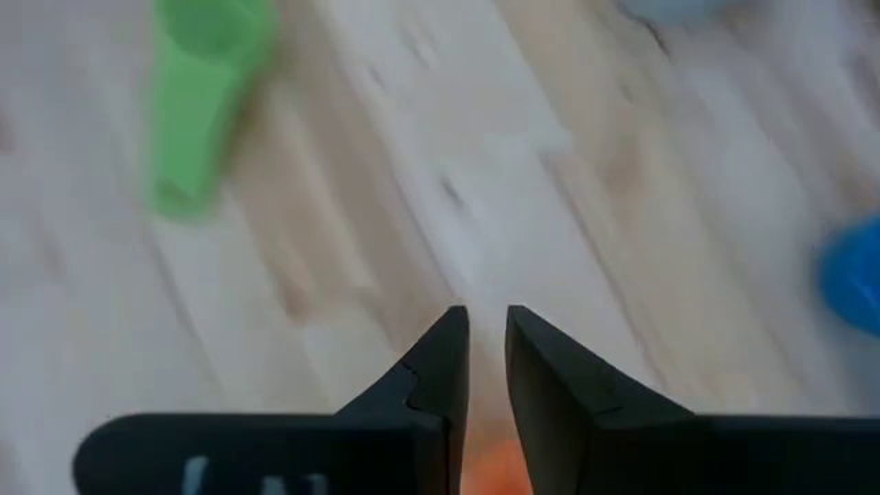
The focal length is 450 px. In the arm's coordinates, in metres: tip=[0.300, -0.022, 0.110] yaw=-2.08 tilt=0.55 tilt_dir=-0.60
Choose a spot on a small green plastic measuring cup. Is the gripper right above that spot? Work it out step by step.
Small green plastic measuring cup: pixel (215, 33)
Going straight down, the gripper lands at: (457, 332)
Gap right in the picture ≈ -0.125 m
Gap up in the picture ≈ 0.150 m
Picture right, in the arm's axes = (cos(yaw), sin(yaw)) = (cos(-2.08), sin(-2.08)) = (-0.487, -0.873)
Picture up, in the arm's axes = (-sin(yaw), cos(yaw)) = (0.873, -0.487)
Move = gap right × picture right + gap up × picture up = -0.125 × (-0.487, -0.873) + 0.150 × (0.873, -0.487) = (0.192, 0.036) m
Target = tip + move = (0.300, -0.022) + (0.192, 0.036) = (0.492, 0.014) m
Distance to move = √(0.192² + 0.036²) = 0.195 m
Lined up (within 0.02 m)? 0.195 ≥ 0.02, so no
